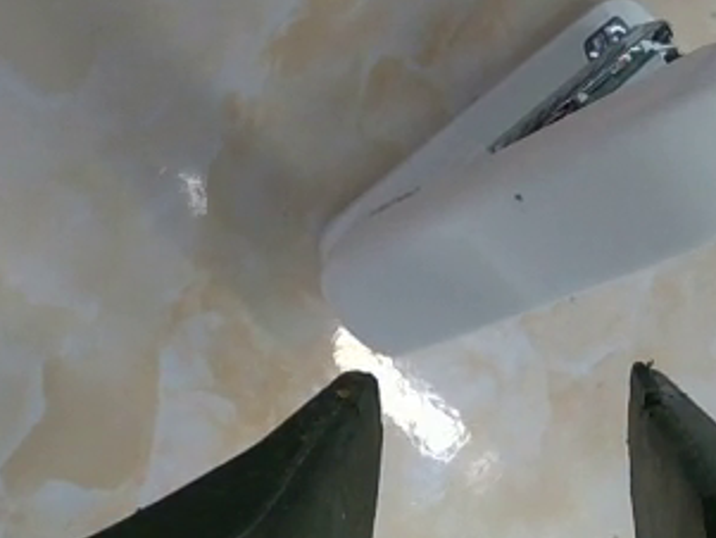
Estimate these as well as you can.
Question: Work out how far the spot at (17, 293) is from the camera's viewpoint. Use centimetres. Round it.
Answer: 21 cm

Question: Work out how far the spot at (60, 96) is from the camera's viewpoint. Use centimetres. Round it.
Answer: 21 cm

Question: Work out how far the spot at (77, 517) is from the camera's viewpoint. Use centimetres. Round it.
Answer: 22 cm

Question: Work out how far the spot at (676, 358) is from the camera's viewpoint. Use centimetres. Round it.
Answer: 26 cm

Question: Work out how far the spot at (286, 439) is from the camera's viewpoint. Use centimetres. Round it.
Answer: 11 cm

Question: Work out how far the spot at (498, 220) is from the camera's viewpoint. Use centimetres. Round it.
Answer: 17 cm

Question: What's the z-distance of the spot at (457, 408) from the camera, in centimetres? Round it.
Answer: 24 cm

